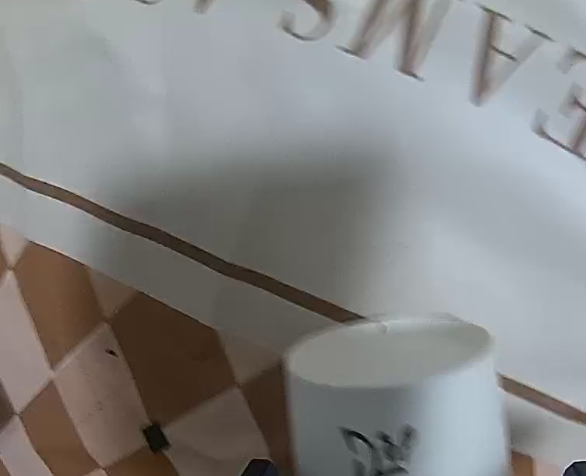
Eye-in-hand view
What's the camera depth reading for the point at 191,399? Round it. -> 20 cm
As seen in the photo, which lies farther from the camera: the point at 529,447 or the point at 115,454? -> the point at 115,454
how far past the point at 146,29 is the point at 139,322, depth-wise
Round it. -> 3 cm
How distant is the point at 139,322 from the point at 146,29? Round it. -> 12 cm
